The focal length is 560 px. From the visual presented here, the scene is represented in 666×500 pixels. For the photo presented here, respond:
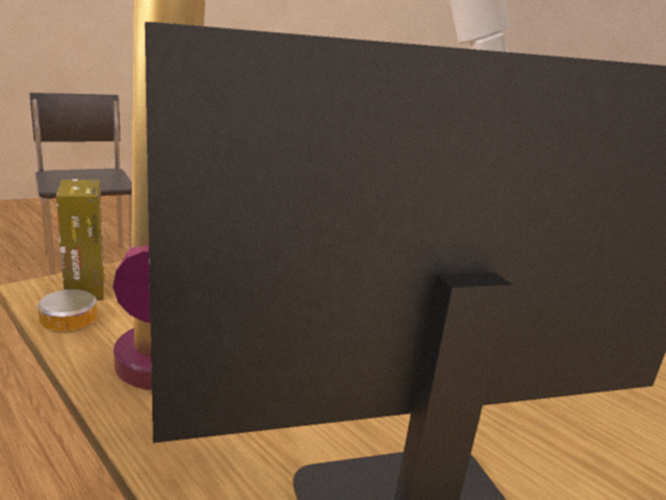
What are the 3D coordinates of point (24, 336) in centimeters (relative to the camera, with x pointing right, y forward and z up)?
(-47.5, 83.0, -13.4)

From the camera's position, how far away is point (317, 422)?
484mm

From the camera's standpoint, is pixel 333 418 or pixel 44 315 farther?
pixel 44 315

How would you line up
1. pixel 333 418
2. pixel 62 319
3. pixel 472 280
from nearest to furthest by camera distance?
1. pixel 472 280
2. pixel 333 418
3. pixel 62 319

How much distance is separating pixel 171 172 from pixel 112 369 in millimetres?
486

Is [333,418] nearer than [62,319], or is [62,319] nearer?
[333,418]

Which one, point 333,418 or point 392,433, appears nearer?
point 333,418

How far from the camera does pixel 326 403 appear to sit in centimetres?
47.9

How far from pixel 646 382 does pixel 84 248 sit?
795 mm

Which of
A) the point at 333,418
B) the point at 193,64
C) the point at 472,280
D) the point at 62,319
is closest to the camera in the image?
the point at 193,64

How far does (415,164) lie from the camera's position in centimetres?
41.8

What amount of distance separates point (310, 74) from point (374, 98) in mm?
49

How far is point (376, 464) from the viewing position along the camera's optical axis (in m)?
0.631

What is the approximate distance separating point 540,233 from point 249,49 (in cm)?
28.6

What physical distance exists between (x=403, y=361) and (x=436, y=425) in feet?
0.208

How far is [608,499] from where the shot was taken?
639 mm

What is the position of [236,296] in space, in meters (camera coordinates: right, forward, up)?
(-0.072, 0.413, -0.035)

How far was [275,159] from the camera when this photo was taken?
1.255 ft

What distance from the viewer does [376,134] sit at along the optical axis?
39.9 cm

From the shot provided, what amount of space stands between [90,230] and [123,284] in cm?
25.8

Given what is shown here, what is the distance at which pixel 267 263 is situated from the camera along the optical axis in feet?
1.348

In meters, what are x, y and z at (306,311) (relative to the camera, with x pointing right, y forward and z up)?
(-0.021, 0.438, -0.049)

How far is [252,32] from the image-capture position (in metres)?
0.347
